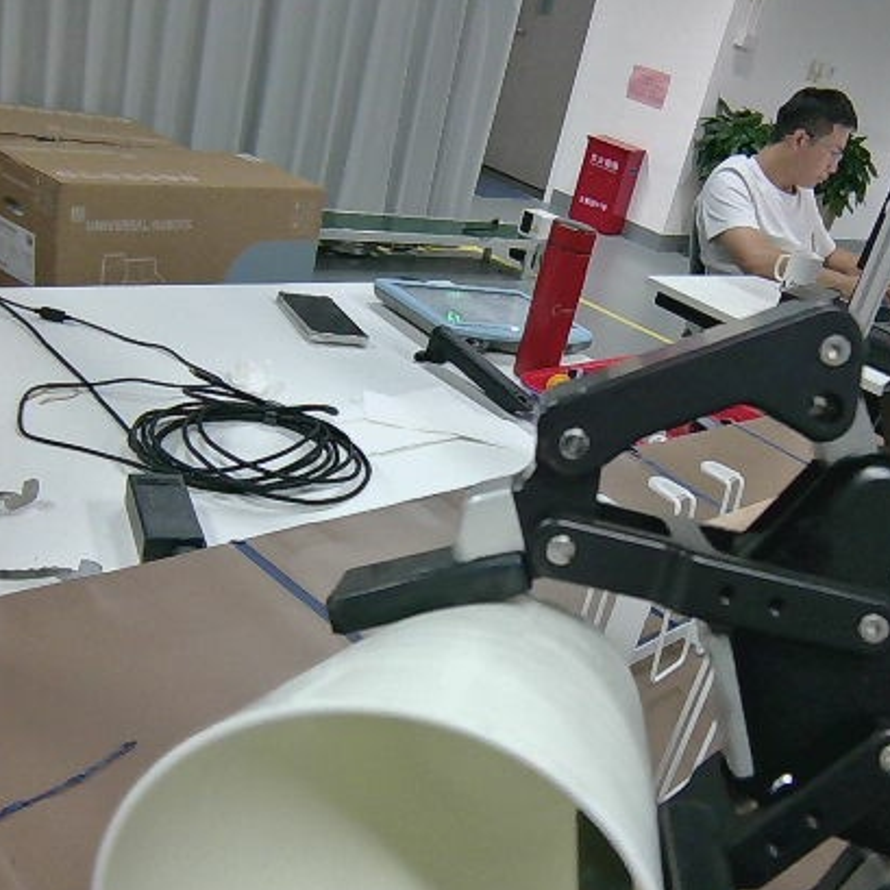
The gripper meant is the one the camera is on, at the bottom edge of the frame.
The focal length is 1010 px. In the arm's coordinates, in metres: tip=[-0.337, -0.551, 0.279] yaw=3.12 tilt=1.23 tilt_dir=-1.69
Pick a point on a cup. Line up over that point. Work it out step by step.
Cup: pixel (386, 808)
Going straight down, the gripper lands at: (655, 863)
Offset right in the picture ≈ -0.044 m
Offset up in the picture ≈ 0.027 m
Picture right, in the arm's axes = (cos(yaw), sin(yaw)) = (cos(3.12), sin(3.12)) = (-1.000, 0.022)
Picture up, in the arm's axes = (-sin(yaw), cos(yaw)) = (-0.022, -1.000)
Move = offset right × picture right + offset up × picture up = -0.044 × (-1.000, 0.022) + 0.027 × (-0.022, -1.000) = (0.043, -0.028) m
New position = tip + move = (-0.337, -0.551) + (0.043, -0.028) = (-0.294, -0.579) m
Distance to move = √(0.043² + (-0.028)²) = 0.051 m
Lined up to begin with (within 0.02 m)? 0.051 ≥ 0.02, so no
